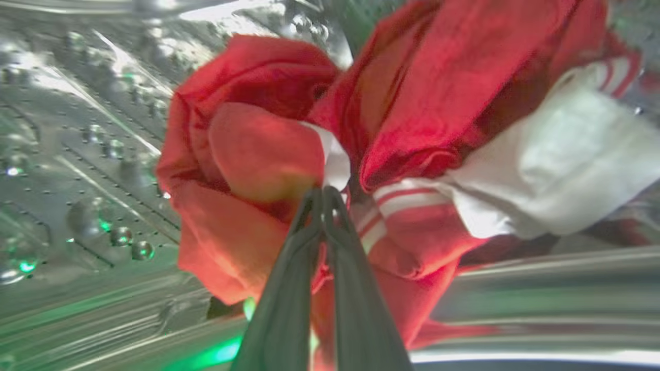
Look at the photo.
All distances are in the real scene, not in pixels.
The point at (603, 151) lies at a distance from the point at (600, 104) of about two centimetres.
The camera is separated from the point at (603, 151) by ten centimetres.
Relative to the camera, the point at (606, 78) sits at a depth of ten centimetres.
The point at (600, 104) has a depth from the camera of ten centimetres.
